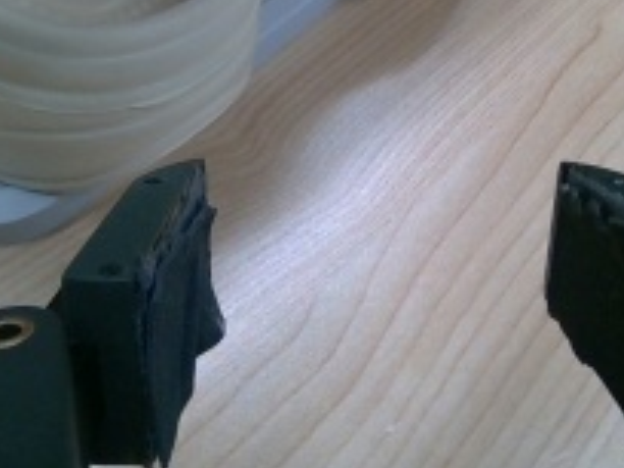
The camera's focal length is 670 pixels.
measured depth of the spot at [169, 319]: 82mm
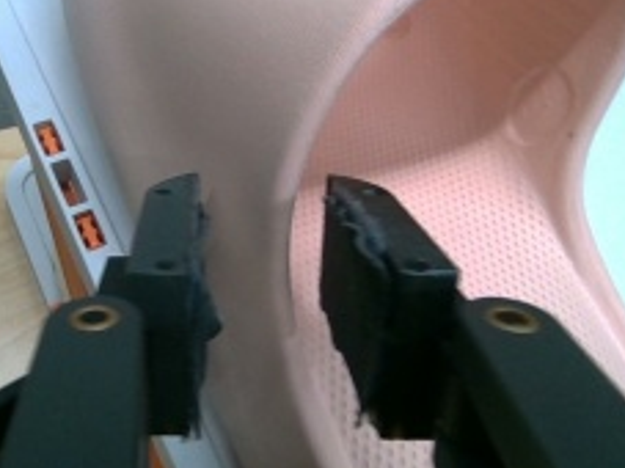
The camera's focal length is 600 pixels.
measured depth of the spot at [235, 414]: 119mm
